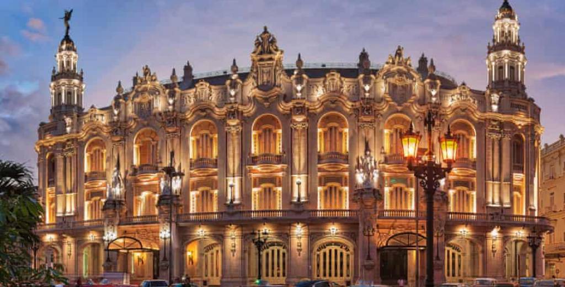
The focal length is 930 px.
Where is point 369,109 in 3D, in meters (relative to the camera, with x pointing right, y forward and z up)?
(7.35, 78.19, 2.85)

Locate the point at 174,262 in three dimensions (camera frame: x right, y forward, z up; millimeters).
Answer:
(-9232, 79188, -10125)

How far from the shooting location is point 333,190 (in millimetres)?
78812

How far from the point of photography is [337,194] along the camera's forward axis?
78.8 m

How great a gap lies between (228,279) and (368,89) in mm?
19871

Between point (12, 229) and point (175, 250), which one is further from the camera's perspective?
point (175, 250)

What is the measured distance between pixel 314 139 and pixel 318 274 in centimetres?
1128

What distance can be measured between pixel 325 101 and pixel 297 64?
4.06m

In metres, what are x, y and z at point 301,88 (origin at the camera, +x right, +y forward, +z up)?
(1.61, 78.81, 4.65)

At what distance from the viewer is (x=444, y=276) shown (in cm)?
7662

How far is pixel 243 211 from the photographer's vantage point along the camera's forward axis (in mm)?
77812

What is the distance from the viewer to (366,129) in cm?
7819

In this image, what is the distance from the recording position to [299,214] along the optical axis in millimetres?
76562

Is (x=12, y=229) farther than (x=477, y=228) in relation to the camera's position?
No

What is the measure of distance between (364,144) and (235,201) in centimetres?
1206

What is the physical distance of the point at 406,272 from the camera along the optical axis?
76.8m

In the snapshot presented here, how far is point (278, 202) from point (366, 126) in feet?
32.4

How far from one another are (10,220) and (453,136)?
1671 cm

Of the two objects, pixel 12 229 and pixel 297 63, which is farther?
pixel 297 63

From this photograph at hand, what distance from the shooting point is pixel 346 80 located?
7950cm

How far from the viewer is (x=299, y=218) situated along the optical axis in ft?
250
